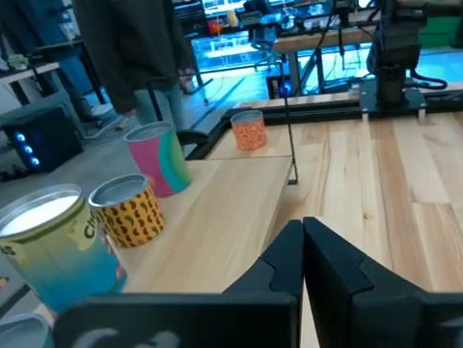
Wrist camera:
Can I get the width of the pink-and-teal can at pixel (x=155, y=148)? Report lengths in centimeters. approximately 5.8 cm
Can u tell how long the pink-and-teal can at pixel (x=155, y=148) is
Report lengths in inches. approximately 3.8 in
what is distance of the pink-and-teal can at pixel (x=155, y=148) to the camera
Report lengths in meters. approximately 0.384 m
